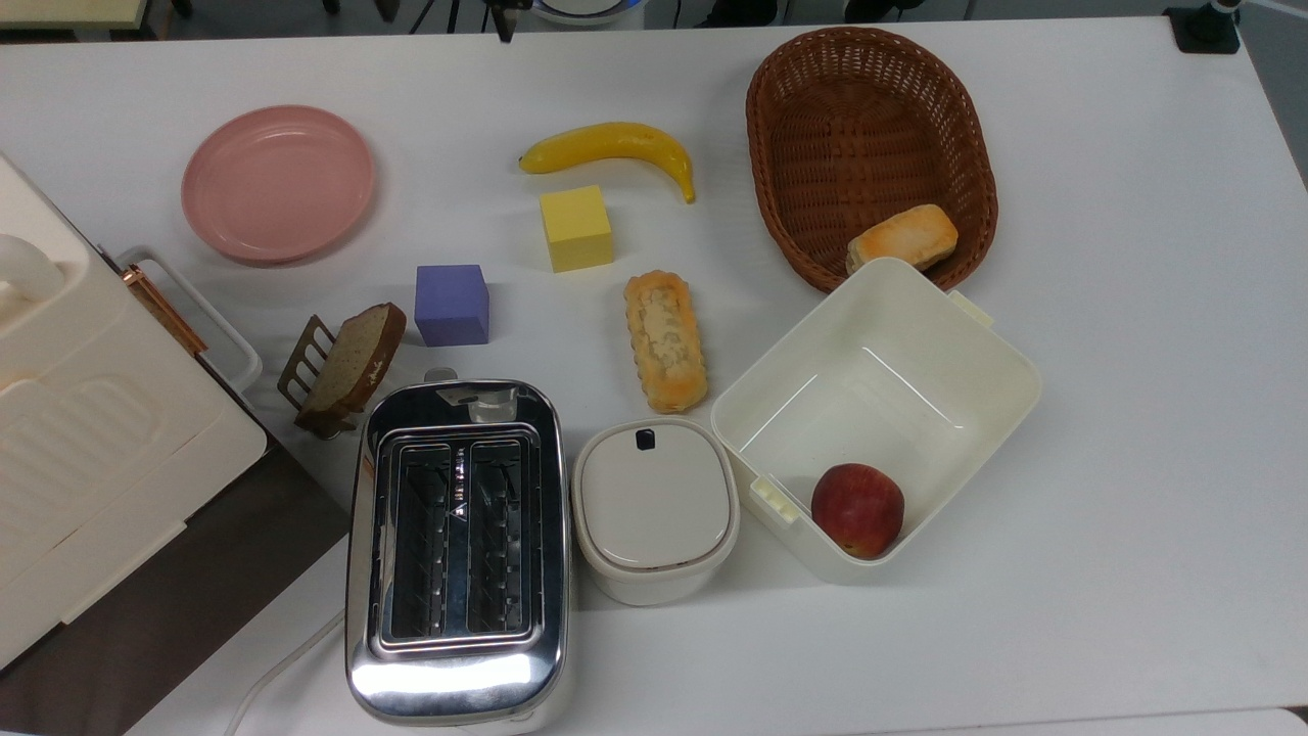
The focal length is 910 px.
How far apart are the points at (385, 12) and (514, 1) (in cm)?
11.6
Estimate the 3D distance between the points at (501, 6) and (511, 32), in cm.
3.5
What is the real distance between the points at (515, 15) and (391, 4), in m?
0.100
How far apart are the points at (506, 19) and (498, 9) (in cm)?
1.9
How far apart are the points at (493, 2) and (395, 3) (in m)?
0.102
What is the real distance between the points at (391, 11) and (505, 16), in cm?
9.7
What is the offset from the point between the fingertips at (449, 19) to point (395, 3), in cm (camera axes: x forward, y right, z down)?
0.2, -4.1, -1.3
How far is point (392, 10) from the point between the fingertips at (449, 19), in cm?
4.3
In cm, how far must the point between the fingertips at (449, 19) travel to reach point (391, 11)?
4.4
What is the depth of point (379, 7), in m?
0.677
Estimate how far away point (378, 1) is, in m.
0.670
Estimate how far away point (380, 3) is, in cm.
67.2
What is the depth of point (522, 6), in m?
0.634
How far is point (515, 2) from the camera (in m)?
0.631
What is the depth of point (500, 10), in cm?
64.5
